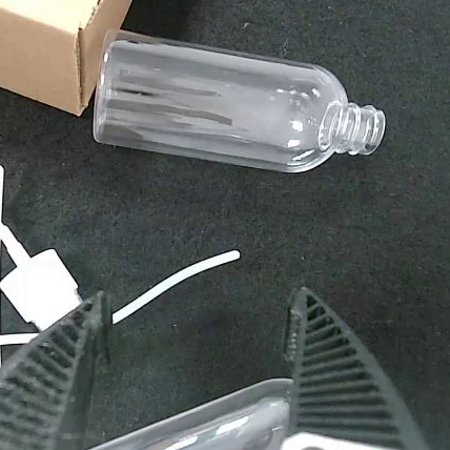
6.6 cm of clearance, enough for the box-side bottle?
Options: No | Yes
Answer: Yes
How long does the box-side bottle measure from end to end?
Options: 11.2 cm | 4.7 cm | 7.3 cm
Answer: 11.2 cm
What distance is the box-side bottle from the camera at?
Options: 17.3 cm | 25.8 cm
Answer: 17.3 cm
